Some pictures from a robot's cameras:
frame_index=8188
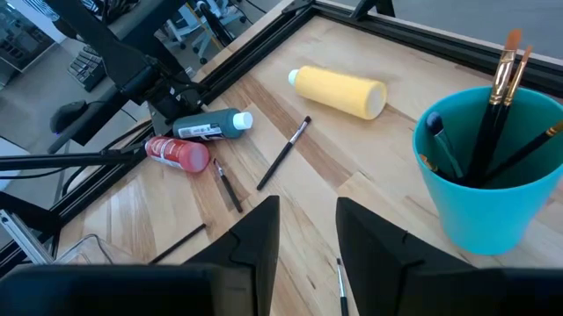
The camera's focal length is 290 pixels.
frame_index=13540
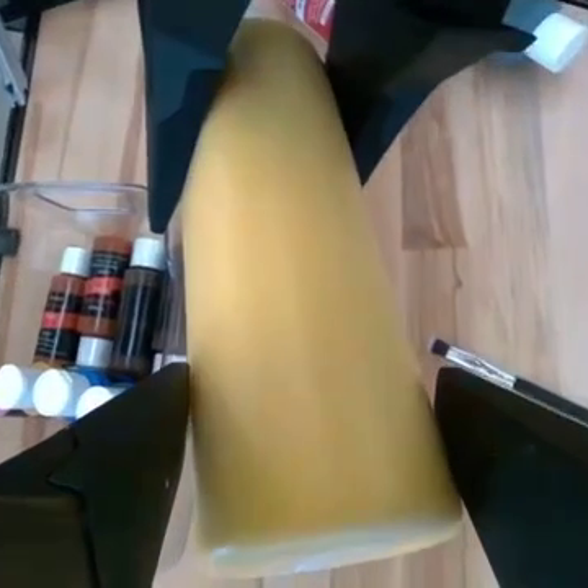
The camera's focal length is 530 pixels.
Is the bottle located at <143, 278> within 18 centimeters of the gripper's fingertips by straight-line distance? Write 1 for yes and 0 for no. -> 0
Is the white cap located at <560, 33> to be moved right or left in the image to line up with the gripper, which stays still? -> Left
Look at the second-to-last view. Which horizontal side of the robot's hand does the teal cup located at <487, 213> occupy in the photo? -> Right
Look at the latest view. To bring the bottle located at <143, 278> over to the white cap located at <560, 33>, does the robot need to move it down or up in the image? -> Up
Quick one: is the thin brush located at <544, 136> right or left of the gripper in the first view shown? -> Right
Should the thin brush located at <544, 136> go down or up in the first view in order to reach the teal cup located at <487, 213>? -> Down
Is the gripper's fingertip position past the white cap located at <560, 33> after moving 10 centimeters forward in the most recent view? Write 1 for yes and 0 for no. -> 0
